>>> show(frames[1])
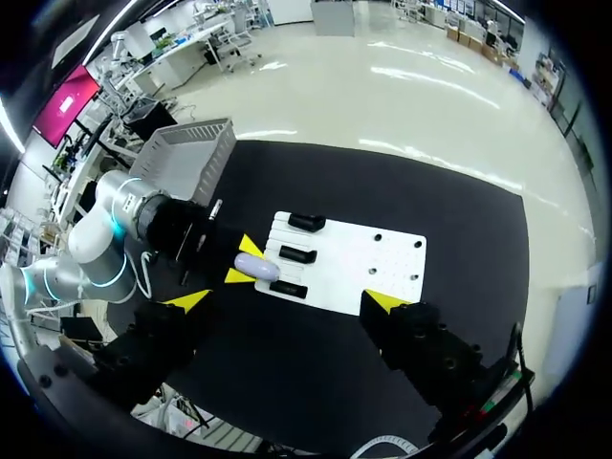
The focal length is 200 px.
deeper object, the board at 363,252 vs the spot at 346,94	the spot at 346,94
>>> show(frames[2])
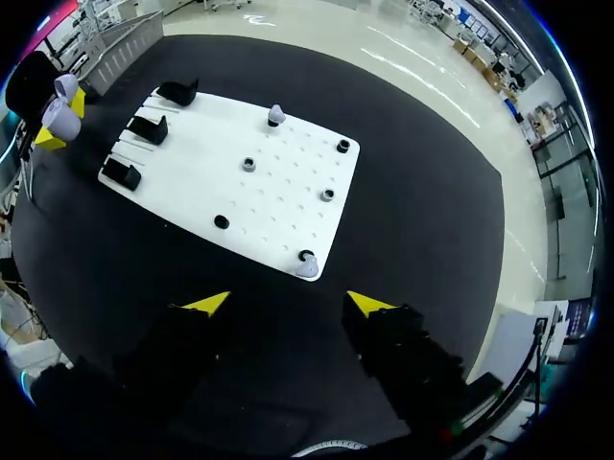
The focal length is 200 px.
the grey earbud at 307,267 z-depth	15.0 cm
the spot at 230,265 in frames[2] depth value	17.7 cm
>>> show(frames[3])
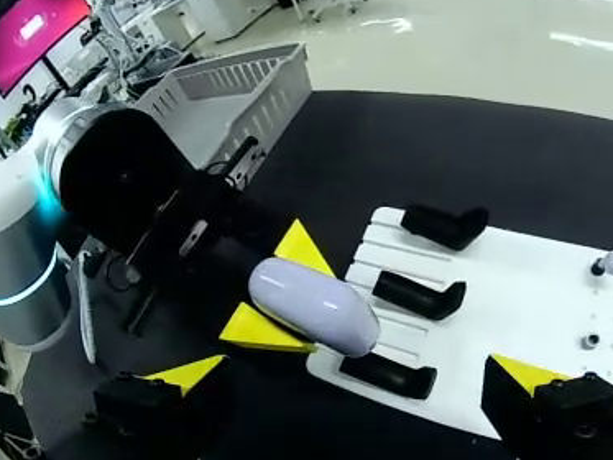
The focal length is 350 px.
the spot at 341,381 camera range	23.6 cm
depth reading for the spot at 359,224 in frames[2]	20.2 cm
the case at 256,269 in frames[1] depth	22.0 cm
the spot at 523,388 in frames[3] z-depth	7.1 cm
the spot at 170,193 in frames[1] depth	49.5 cm
